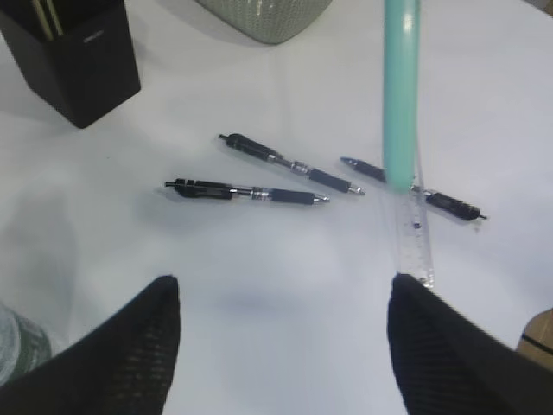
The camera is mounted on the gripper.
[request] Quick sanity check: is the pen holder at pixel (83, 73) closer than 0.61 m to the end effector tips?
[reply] yes
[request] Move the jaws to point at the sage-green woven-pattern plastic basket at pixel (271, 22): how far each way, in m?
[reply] 0.010 left / 0.080 up
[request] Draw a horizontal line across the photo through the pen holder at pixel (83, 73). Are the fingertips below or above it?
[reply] below
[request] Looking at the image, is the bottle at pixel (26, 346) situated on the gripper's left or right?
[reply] left
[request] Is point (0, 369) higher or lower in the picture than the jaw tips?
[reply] lower
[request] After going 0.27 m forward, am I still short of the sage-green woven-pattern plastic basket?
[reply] yes
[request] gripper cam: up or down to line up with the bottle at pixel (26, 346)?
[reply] down
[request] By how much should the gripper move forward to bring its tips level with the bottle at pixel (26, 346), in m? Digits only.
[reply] 0.084
